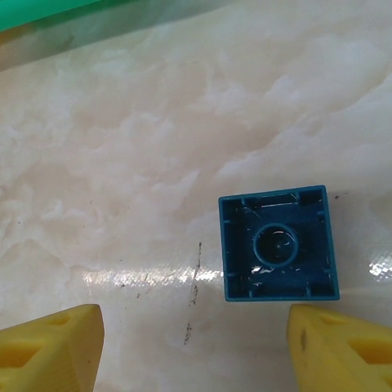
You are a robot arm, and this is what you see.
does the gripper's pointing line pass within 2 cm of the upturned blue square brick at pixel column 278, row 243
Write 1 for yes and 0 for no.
0
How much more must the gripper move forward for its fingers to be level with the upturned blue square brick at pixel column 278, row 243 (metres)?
0.015
